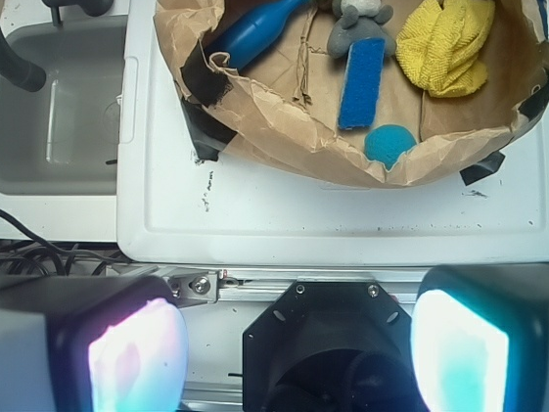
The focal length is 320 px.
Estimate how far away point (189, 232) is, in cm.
28.2
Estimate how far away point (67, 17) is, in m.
0.324
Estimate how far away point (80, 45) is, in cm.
34.6
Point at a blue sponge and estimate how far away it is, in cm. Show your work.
Location: (365, 62)
Endpoints: (355, 126), (368, 39)
Apparent span = √((368 − 355)² + (126 − 39)²) = 88 px
Physical span ≈ 6.7 cm
Distance = focal length × physical span / apparent span = 320 × 6.7 / 88 = 24.4 cm
